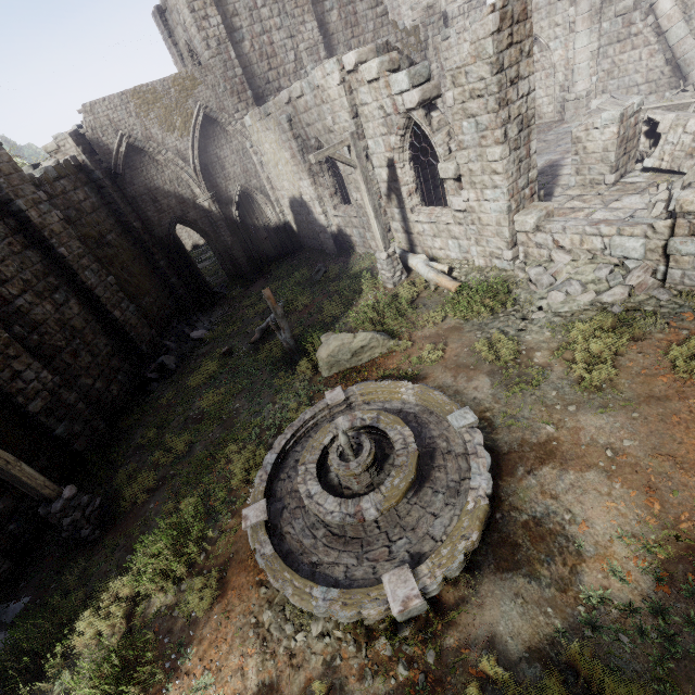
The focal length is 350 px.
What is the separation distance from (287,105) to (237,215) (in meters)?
6.91

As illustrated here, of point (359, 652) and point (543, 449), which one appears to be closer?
point (359, 652)

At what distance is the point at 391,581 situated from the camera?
4336mm

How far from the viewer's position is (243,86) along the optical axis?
1784cm

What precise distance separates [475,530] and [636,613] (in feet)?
5.57

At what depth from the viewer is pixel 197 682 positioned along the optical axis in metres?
4.71

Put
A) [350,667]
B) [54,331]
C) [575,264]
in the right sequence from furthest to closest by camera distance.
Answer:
1. [54,331]
2. [575,264]
3. [350,667]

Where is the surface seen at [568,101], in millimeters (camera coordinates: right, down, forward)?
(11546, -12851, 18156)

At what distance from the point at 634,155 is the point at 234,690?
54.1 feet

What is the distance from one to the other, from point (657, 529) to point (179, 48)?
27737mm

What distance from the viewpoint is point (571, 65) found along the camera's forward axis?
17625 mm

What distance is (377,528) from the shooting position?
202 inches

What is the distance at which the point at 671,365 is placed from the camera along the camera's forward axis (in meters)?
5.70

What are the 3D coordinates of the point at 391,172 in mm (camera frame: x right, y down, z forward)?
(1496, -5966, 11820)

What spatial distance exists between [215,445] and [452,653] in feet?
21.7

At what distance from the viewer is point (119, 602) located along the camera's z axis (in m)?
6.04

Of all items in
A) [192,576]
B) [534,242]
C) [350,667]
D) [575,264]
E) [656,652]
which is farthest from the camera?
[534,242]

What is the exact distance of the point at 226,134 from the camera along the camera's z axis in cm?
1830

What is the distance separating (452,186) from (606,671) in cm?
1043

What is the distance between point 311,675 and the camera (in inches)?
170

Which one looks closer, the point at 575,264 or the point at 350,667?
the point at 350,667

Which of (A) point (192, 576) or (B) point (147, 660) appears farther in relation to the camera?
(A) point (192, 576)

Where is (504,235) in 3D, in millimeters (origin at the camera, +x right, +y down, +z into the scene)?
(4219, -3022, 9344)
